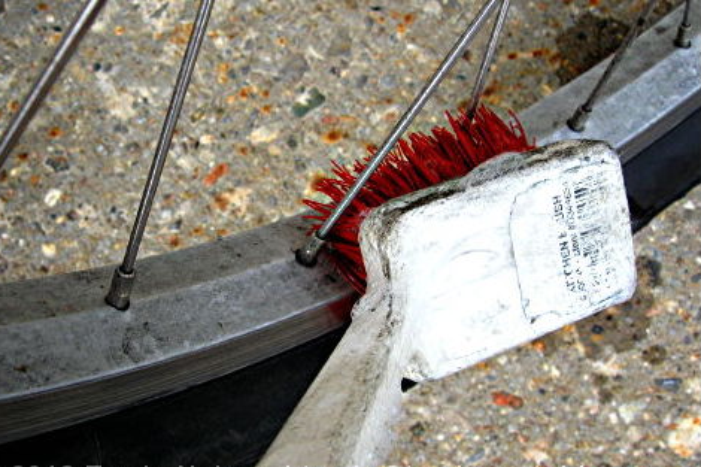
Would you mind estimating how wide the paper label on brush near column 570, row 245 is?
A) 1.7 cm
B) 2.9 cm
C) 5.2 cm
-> B
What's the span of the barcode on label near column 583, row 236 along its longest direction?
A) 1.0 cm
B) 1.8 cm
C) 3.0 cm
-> C
